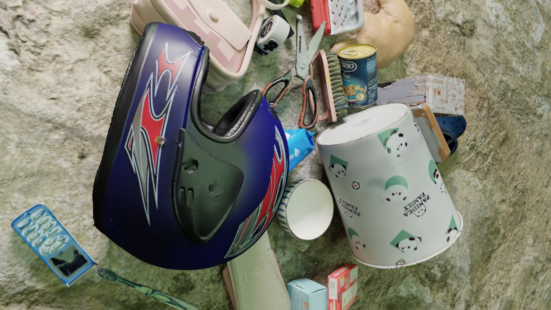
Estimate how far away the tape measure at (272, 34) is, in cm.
71.9
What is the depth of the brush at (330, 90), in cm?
79.6
